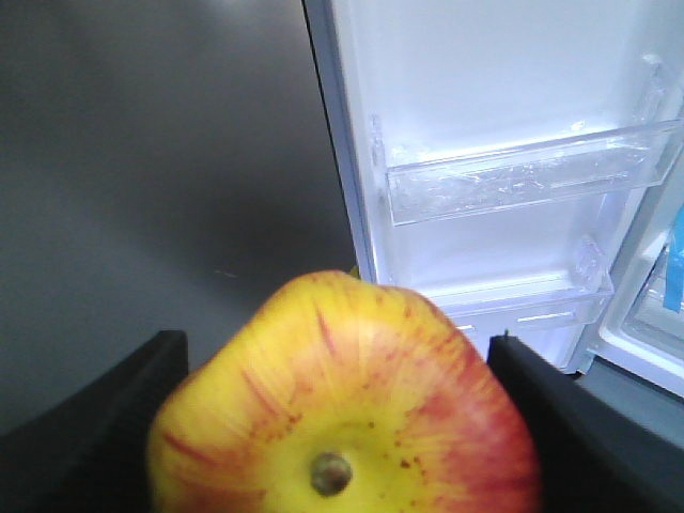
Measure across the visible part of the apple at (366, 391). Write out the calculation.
Physical span ≈ 5.7 cm
Endpoints: (175, 391), (504, 391)
Apparent span = 504 - 175 = 329 px
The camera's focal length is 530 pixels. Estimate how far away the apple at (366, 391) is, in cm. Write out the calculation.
Depth = focal length * physical span / apparent span = 530 * 5.7 / 329 = 9.2 cm
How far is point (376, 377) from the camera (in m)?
0.088
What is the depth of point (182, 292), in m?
1.370
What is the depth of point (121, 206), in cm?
117.5
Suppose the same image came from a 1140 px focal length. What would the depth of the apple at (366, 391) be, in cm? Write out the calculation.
Depth = focal length * physical span / apparent span = 1140 * 5.7 / 329 = 19.8 cm
